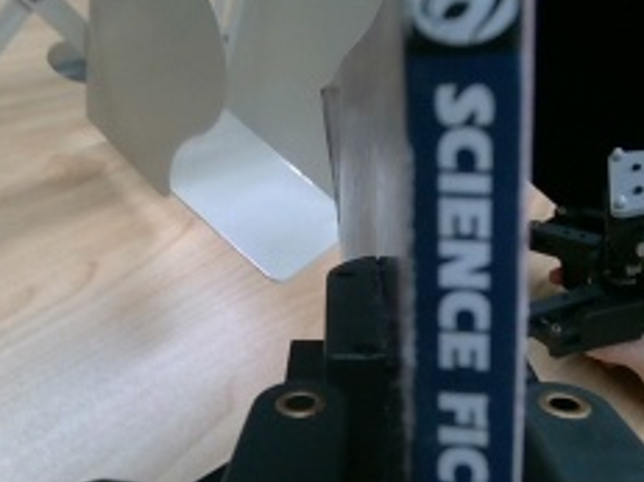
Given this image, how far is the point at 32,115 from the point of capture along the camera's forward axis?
376mm

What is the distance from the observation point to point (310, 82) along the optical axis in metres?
0.38

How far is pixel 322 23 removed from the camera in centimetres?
35.3

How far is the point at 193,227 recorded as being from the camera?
36.0 centimetres

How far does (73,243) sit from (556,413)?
0.986 ft

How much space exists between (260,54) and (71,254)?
173 mm

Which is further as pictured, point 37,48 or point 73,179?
point 37,48

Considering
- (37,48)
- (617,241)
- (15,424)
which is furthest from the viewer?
(37,48)

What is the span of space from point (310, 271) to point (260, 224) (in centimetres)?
4.4

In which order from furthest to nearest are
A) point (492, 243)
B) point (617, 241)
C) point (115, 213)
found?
point (115, 213)
point (617, 241)
point (492, 243)

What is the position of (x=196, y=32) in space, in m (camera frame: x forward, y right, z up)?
(0.260, -0.052, 0.087)

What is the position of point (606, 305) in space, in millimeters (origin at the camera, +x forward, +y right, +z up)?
(326, 156, -35)

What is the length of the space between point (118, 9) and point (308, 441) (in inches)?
10.77

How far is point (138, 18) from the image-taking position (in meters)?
0.28

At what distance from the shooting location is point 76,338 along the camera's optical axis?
0.29 metres

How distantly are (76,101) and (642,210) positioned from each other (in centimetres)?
34.0

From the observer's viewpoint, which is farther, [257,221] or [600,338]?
[257,221]

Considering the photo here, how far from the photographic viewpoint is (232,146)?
1.361 feet

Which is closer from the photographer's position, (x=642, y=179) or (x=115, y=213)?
(x=642, y=179)

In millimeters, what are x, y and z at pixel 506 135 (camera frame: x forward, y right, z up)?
(46, 14, 8)

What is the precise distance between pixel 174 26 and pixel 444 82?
0.811 ft

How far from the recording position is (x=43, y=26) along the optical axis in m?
0.43

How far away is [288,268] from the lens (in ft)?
1.19
